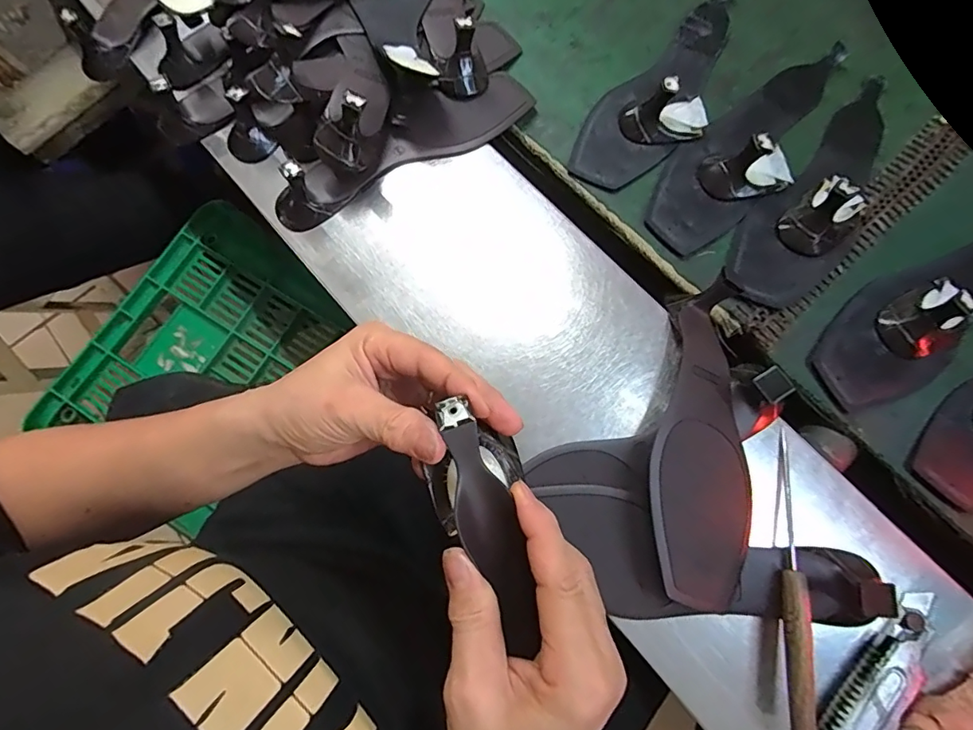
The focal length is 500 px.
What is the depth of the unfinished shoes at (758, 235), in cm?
42.3
